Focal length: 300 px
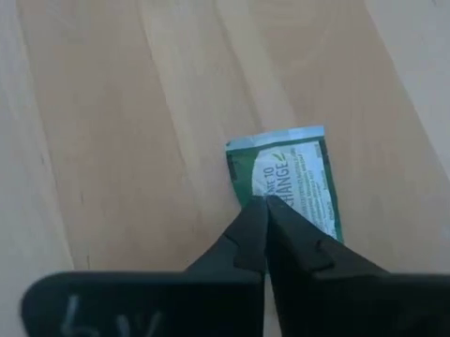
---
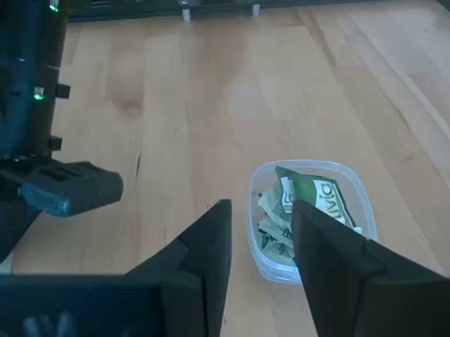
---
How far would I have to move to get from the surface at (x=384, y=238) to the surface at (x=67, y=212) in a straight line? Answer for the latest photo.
I'd say 23.8 cm.
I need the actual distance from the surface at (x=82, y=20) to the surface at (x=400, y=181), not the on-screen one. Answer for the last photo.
About 48.7 cm.
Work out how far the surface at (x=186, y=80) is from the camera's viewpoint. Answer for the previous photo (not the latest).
It's about 11.4 cm away.
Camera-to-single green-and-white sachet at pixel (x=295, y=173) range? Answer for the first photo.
It's 10.6 cm away.
